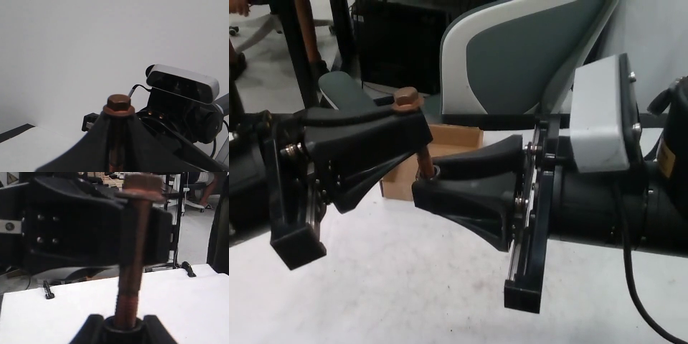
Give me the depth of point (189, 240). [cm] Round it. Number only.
287

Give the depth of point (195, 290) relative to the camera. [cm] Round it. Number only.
69

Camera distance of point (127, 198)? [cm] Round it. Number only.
10

